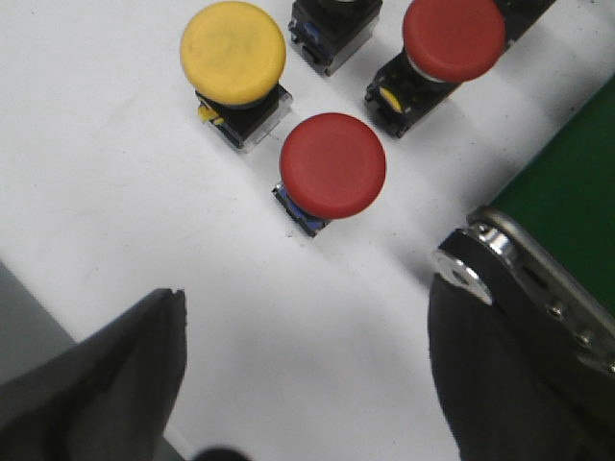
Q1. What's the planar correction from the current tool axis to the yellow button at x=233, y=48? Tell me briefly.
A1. About 25 mm left and 67 mm up.

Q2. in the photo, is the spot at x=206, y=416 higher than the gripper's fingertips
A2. No.

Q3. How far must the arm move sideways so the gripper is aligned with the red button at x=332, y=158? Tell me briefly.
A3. It's 10 mm right.

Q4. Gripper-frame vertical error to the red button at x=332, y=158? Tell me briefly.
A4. Should be 30 mm up.

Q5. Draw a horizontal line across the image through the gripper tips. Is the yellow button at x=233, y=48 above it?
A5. Yes.

